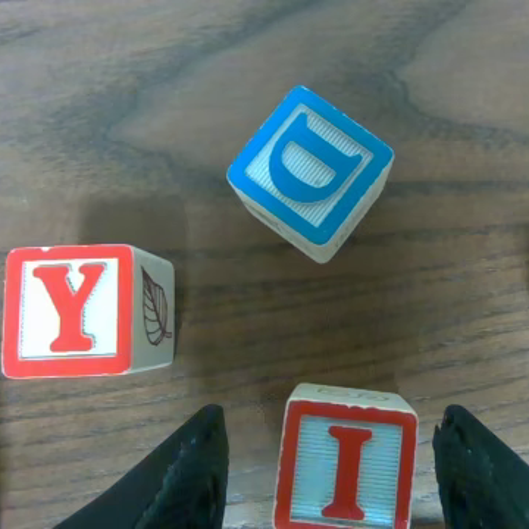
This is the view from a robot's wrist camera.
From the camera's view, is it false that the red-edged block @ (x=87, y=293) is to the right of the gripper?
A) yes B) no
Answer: A
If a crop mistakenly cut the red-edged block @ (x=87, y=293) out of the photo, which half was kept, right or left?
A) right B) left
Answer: A
